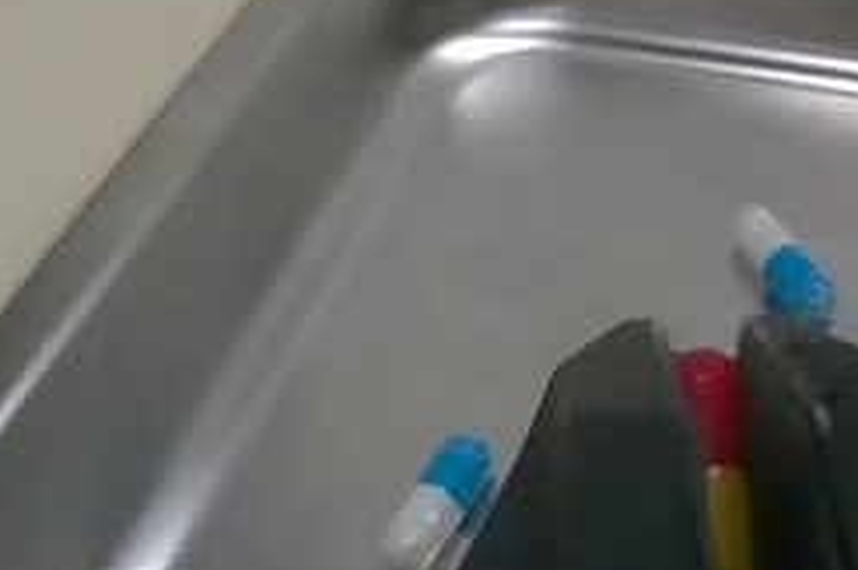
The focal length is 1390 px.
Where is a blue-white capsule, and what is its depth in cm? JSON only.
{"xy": [450, 494], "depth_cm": 18.2}
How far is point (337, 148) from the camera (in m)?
0.233
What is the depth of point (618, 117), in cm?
23.9
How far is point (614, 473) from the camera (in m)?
0.074
